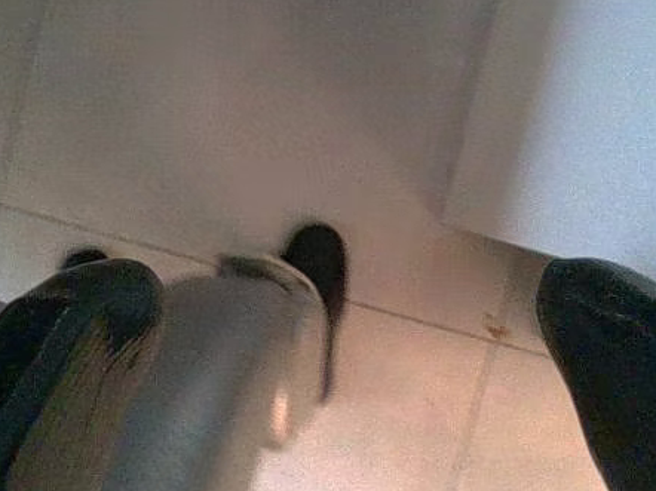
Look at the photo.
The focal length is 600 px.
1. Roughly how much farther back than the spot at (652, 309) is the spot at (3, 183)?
596 millimetres
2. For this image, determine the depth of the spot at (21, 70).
655 millimetres
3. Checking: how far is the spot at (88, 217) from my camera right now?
662 millimetres
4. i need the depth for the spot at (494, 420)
623 millimetres
